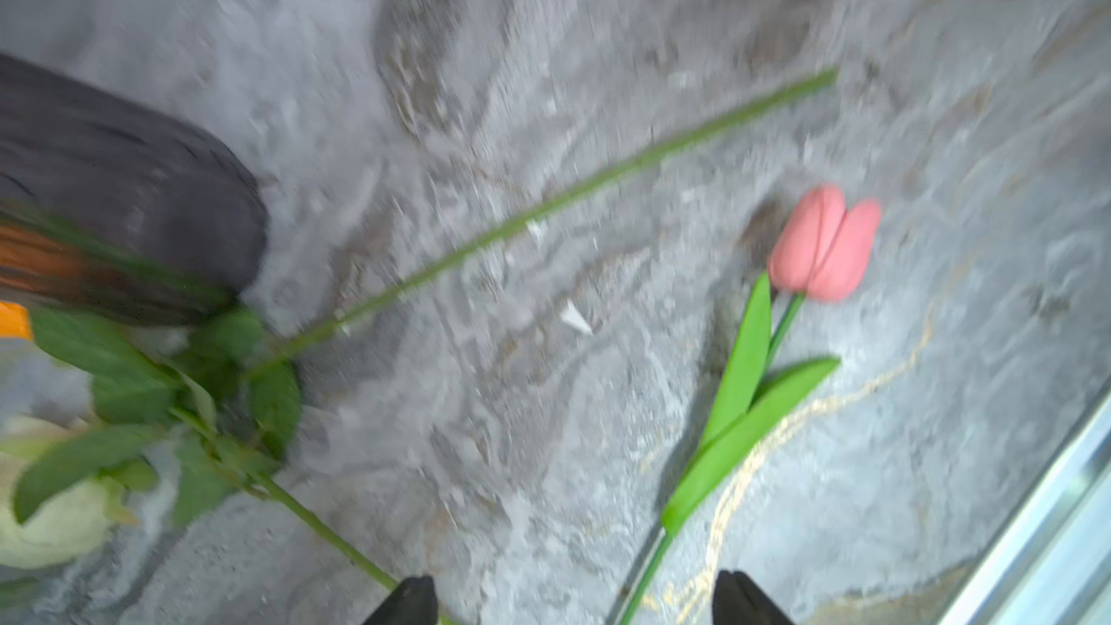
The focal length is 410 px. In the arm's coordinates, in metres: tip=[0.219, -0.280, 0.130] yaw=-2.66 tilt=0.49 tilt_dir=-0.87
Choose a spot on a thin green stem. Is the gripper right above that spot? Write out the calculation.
Thin green stem: pixel (663, 547)
Going straight down, the gripper lands at: (601, 461)
Gap right in the picture ≈ 0.032 m
Gap up in the picture ≈ -0.040 m
Picture right, in the arm's axes = (cos(yaw), sin(yaw)) = (cos(-2.66), sin(-2.66)) = (-0.886, -0.463)
Picture up, in the arm's axes = (-sin(yaw), cos(yaw)) = (0.463, -0.886)
Move = gap right · picture right + gap up · picture up = 0.032 · (-0.886, -0.463) + (-0.040) · (0.463, -0.886) = (-0.047, 0.021) m
Target = tip + move = (0.219, -0.280) + (-0.047, 0.021) = (0.172, -0.259) m
Distance to move = √((-0.047)² + 0.021²) = 0.051 m
Lined up (within 0.02 m)? 0.051 ≥ 0.02, so no
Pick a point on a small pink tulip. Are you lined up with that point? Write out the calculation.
Small pink tulip: pixel (817, 262)
Going straight down, the gripper lands at: (601, 461)
Gap right in the picture ≈ 0.093 m
Gap up in the picture ≈ 0.087 m
Picture right, in the arm's axes = (cos(yaw), sin(yaw)) = (cos(-2.66), sin(-2.66)) = (-0.886, -0.463)
Picture up, in the arm's axes = (-sin(yaw), cos(yaw)) = (0.463, -0.886)
Move = gap right · picture right + gap up · picture up = 0.093 · (-0.886, -0.463) + 0.087 · (0.463, -0.886) = (-0.042, -0.120) m
Target = tip + move = (0.219, -0.280) + (-0.042, -0.120) = (0.177, -0.400) m
Distance to move = √((-0.042)² + (-0.120)²) = 0.127 m
Lined up (within 0.02 m)? 0.127 ≥ 0.02, so no
